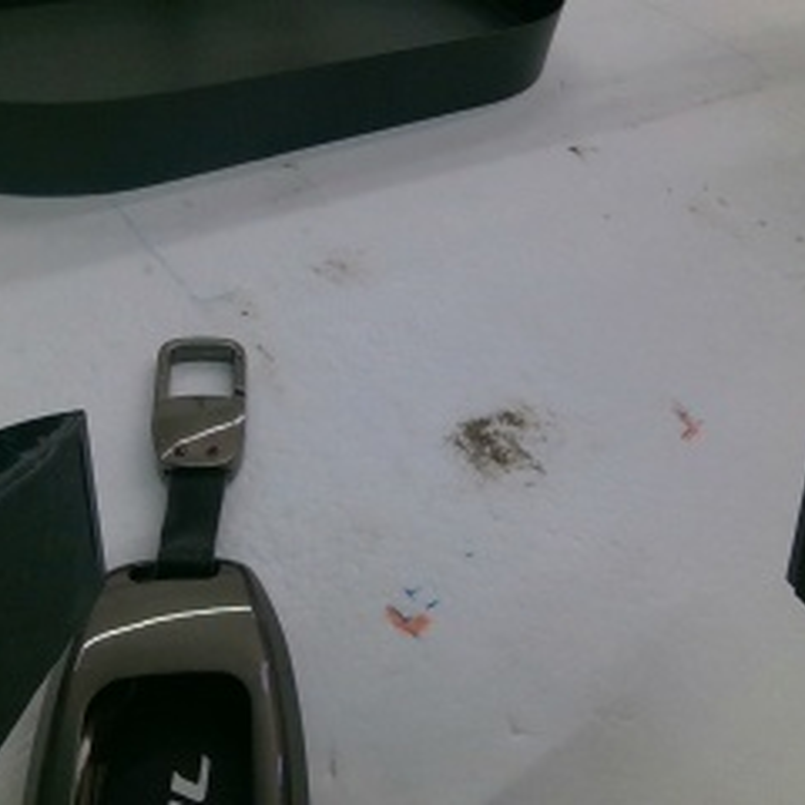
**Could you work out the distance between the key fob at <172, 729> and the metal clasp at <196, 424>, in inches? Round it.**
About 3 inches

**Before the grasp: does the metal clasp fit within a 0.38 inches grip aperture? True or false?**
False

